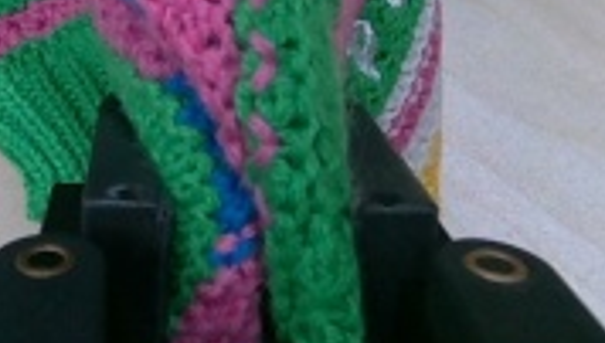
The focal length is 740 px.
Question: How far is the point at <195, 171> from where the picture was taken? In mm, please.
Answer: Roughly 78 mm.

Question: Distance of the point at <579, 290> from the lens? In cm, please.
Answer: 19.0 cm.

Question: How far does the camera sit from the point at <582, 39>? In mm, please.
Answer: The point at <582, 39> sits about 204 mm away.

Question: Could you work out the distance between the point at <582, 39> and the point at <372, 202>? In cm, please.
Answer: The distance is about 14.6 cm.

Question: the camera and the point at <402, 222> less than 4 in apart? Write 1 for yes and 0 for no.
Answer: 1

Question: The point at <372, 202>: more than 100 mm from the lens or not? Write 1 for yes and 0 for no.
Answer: 0

